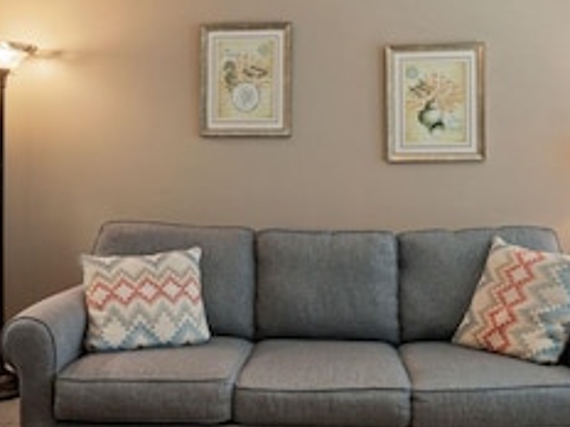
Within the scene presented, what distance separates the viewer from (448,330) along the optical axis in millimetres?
2789

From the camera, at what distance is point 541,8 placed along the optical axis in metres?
3.08

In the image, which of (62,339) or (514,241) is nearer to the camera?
(62,339)

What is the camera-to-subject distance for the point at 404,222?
3.26 metres

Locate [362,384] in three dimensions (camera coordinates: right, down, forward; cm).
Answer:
(29, 60, 229)

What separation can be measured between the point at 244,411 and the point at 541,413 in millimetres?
1032

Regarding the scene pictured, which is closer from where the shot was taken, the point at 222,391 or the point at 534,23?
the point at 222,391

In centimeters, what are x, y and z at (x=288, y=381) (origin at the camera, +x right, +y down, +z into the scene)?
(2, 60, 233)

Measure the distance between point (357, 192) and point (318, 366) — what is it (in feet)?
3.64

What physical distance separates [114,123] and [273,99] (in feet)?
2.86

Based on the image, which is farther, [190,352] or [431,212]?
[431,212]

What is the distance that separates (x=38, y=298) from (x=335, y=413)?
2.02 m

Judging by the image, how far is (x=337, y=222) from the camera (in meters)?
3.30

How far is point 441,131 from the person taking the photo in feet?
10.4

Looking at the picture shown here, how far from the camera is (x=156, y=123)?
339 cm

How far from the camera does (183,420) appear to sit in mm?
2289

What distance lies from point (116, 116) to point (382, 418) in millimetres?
2104

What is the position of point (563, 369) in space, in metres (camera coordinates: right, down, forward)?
(1.05, 0.58, 2.35)

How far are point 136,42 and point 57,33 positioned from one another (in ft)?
1.45

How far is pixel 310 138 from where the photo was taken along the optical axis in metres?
3.29

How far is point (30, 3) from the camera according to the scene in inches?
136
